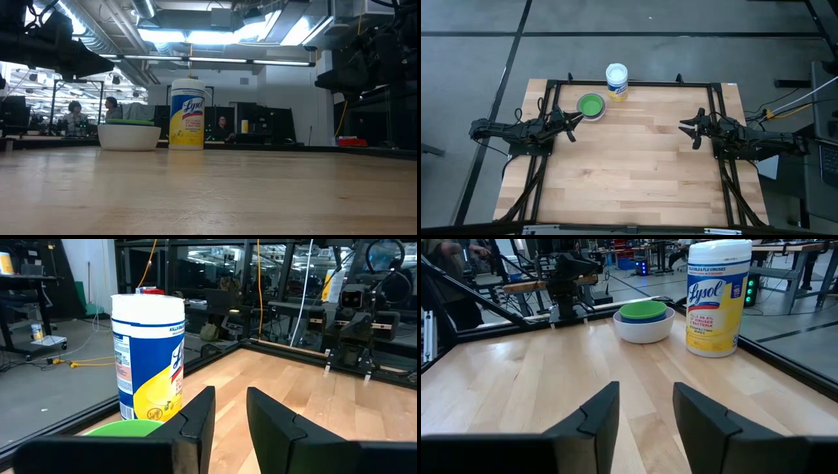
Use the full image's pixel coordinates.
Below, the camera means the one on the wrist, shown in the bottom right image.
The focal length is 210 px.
If the hand keeps moving straight where it points, how far until the fingertips are level with the white bowl at pixel (643, 330)? Answer: 40 cm.
